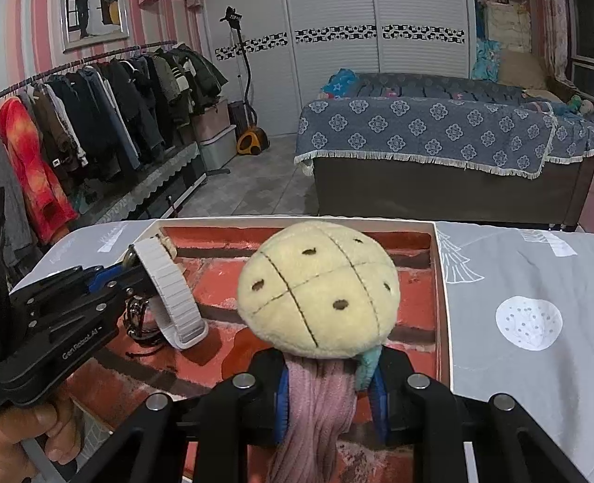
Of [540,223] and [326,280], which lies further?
[540,223]

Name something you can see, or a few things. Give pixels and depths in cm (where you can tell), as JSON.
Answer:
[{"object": "pink corduroy band", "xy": [308, 454]}, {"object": "tray", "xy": [442, 314], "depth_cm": 17.0}]

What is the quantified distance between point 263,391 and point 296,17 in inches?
135.81

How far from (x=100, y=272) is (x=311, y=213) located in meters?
1.675

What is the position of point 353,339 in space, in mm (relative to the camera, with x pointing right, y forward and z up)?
(16, 79, -28)

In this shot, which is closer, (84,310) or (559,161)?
(84,310)

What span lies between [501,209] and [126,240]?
5.221 feet

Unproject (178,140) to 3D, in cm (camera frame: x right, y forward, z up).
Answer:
(-101.8, 220.3, 86.1)

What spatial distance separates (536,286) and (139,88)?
2049 millimetres

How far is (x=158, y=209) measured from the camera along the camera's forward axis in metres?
1.940

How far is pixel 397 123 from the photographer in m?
1.153

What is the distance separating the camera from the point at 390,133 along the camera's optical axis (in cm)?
118.5

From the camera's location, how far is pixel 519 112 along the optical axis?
0.947m

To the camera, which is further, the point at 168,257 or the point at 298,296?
the point at 168,257

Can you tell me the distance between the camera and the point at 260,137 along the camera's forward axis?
2.948m

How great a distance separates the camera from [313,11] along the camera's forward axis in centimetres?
237.6

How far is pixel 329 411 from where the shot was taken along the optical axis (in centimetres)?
8.3

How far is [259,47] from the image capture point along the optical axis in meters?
2.739
